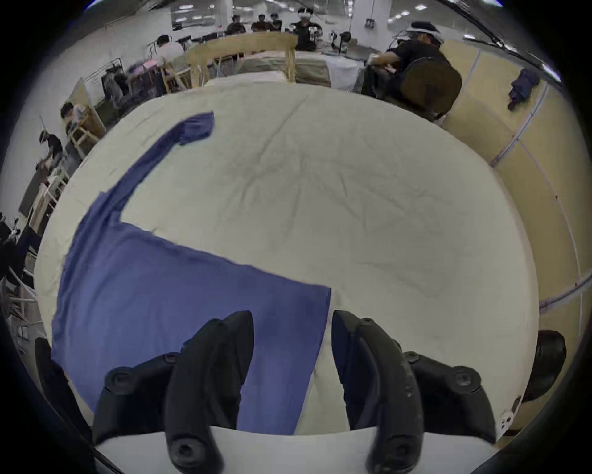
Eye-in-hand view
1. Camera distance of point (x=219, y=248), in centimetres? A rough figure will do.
19 centimetres
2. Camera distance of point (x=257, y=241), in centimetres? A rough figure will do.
20 centimetres
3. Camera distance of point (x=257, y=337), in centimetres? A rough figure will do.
15 centimetres
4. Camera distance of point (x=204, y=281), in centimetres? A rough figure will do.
17 centimetres
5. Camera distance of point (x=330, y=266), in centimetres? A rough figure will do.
19 centimetres
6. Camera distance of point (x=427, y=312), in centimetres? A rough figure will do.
16 centimetres
